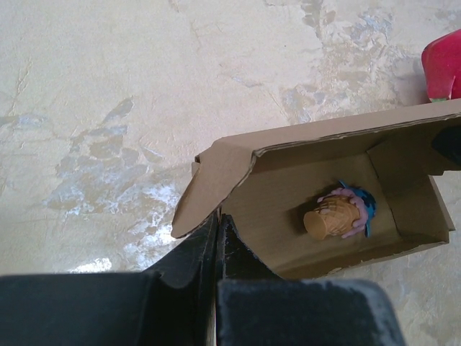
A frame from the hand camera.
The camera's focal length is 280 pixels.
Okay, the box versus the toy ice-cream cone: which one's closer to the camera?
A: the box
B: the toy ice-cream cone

B

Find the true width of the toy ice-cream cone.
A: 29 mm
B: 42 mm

B

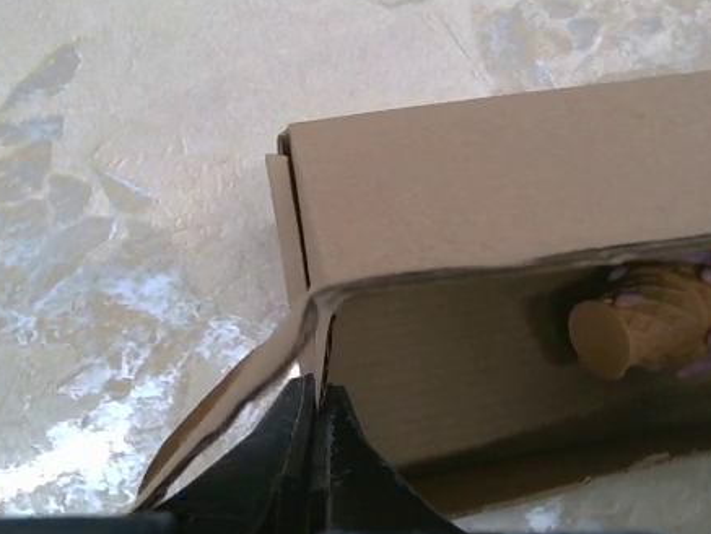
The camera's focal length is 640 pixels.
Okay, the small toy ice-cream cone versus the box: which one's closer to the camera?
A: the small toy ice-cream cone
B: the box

A

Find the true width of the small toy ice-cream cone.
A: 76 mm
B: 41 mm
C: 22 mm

B

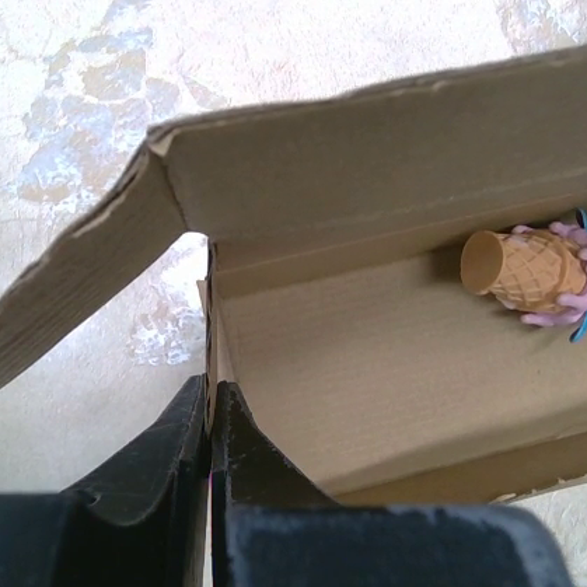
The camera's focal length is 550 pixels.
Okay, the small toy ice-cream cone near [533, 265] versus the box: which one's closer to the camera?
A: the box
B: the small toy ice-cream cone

B

